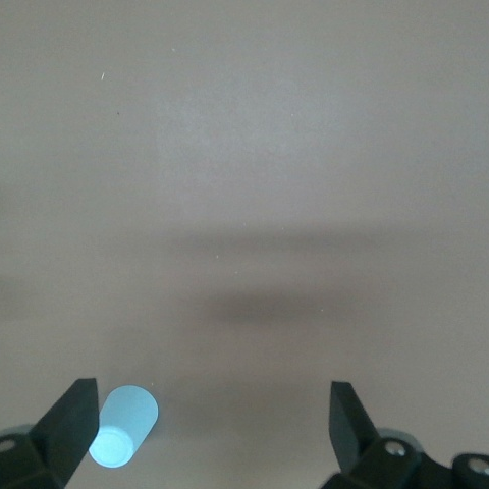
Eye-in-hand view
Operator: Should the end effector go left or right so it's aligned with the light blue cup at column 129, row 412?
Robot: left
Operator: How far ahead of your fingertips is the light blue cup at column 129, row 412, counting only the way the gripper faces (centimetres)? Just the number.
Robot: 31.8
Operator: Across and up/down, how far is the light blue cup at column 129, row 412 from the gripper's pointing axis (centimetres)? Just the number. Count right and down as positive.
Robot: -13.2, 19.0
